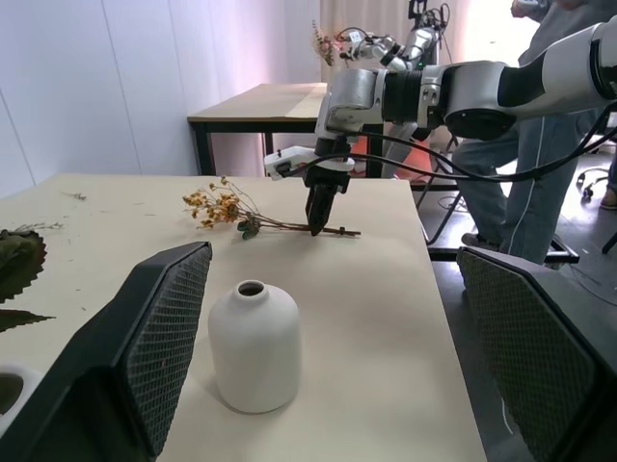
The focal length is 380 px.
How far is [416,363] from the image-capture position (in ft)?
1.113

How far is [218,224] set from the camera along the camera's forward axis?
0.614 m

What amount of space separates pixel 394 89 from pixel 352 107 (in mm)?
49

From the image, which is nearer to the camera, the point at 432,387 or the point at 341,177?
the point at 432,387

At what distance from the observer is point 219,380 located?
0.991ft

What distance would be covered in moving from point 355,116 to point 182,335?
39.8cm

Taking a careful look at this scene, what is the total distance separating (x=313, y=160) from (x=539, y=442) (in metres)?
0.438

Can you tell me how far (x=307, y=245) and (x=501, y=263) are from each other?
1.517 ft

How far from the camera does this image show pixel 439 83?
0.392 meters

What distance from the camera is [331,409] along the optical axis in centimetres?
29.9

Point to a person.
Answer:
(527, 214)

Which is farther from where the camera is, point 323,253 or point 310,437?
point 323,253

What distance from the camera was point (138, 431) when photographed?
0.064m

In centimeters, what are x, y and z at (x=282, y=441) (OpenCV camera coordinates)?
(-1.8, 15.2, 27.6)

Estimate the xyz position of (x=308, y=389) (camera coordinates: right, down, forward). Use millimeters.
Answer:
(1, 130, 317)

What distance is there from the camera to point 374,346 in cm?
36.0

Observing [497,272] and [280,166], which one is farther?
[280,166]

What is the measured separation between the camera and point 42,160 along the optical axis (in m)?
0.812
